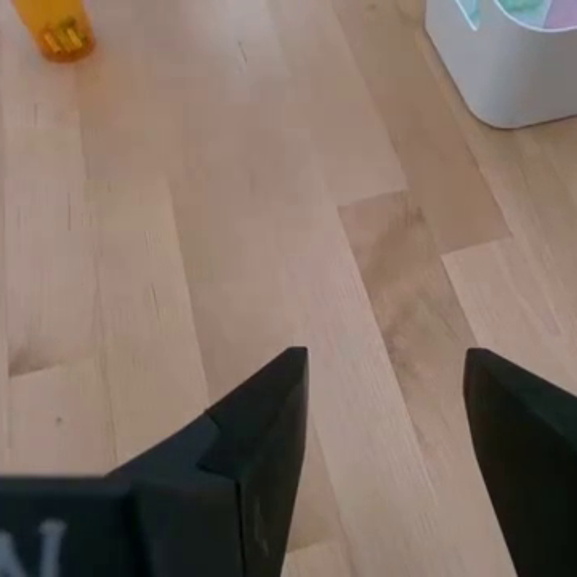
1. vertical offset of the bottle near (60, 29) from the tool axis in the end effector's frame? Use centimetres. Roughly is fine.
up: 10cm
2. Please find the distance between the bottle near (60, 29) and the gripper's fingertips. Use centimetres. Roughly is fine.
36cm
